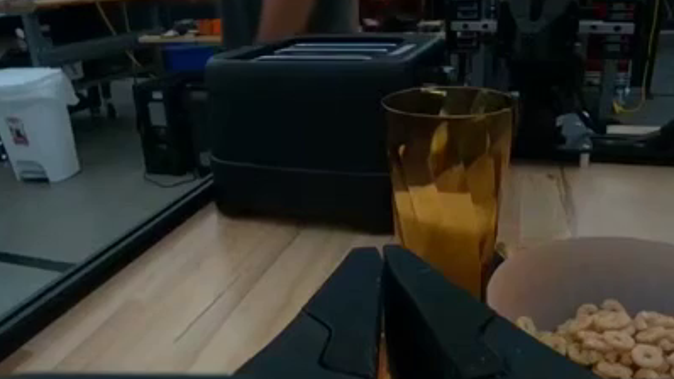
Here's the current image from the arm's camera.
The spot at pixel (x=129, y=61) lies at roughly 425cm from the camera.
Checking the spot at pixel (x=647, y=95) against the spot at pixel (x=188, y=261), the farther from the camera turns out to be the spot at pixel (x=647, y=95).
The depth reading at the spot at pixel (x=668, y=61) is 487cm.
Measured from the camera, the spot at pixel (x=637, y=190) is 61cm away.
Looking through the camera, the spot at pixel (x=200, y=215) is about 60cm away.
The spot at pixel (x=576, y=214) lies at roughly 56cm from the camera.
